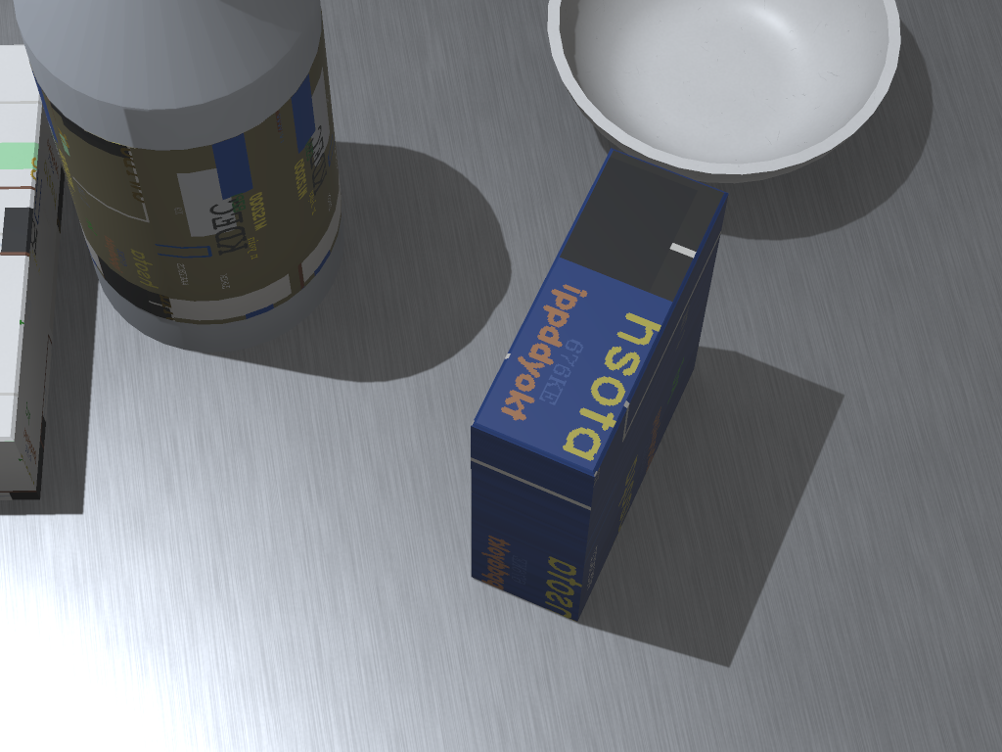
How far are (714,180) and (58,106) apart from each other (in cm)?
16.7

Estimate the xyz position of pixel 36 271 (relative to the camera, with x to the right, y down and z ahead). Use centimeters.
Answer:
(-11.1, -2.5, 53.1)

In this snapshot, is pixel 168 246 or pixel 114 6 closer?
pixel 114 6

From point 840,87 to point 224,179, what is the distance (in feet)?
0.582

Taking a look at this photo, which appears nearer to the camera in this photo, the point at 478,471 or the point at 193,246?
the point at 478,471

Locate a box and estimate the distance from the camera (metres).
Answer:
(591, 383), 0.451 metres

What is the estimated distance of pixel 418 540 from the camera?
52.8 centimetres

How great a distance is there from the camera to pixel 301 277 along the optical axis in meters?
0.536

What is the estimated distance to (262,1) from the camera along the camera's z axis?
45.1 centimetres

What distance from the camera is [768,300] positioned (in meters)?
0.558

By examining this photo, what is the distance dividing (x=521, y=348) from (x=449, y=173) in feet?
0.422

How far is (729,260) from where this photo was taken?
0.563m

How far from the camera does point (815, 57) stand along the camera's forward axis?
583 mm

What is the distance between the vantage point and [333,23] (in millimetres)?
594

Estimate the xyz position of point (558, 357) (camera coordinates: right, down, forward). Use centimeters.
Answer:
(1.2, -0.4, 45.4)

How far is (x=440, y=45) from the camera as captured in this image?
1.940ft

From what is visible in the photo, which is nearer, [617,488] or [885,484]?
[617,488]

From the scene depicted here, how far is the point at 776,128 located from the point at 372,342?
0.121m
